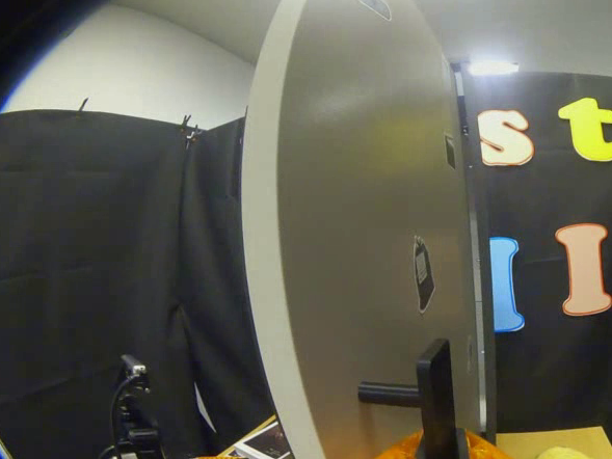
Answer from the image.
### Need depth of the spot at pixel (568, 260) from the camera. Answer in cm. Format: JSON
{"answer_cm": 71.2}

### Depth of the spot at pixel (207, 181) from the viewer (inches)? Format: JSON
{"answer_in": 45.9}

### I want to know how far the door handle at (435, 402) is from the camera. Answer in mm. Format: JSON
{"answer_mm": 94}

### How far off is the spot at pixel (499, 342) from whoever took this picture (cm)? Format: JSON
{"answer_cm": 76.8}

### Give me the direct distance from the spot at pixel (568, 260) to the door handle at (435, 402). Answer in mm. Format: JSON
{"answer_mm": 923}

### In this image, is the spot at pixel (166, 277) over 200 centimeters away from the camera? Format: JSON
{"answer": false}

